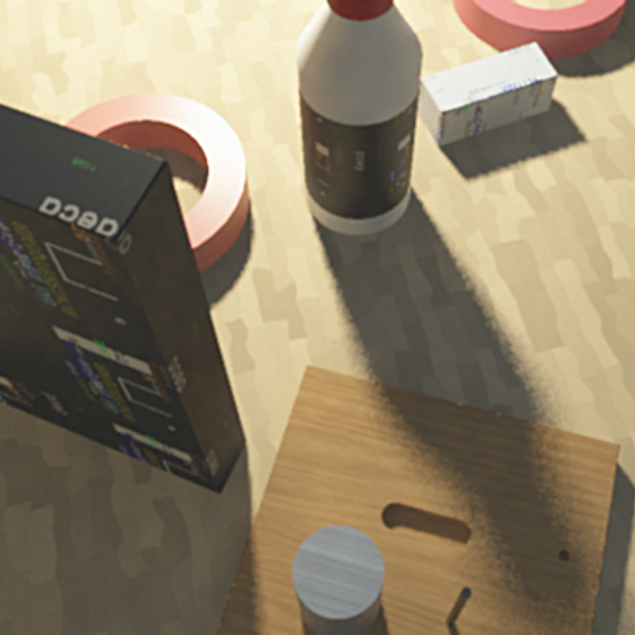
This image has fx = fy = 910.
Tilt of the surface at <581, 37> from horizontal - 90°
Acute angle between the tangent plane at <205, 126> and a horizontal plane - 0°
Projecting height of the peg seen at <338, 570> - 2in
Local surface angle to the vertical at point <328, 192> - 0°
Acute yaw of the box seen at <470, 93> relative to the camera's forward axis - 72°
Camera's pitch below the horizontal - 62°
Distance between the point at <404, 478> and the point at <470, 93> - 9in
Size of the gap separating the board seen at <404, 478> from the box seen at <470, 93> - 6in
